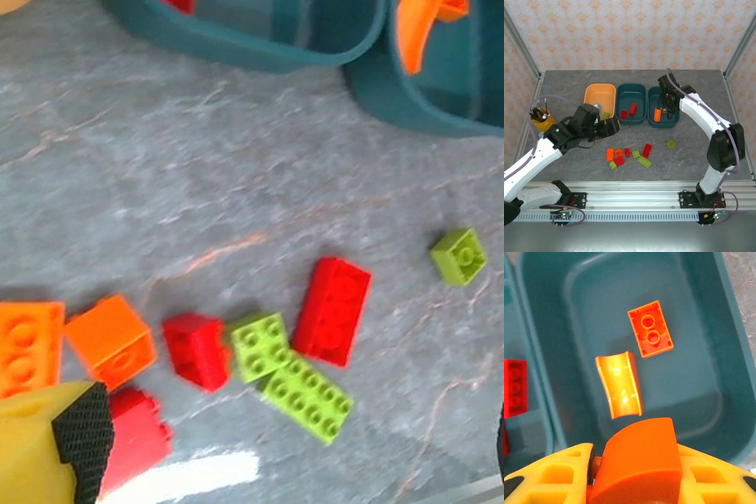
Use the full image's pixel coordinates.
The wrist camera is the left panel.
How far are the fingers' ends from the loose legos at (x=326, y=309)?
25.2 centimetres
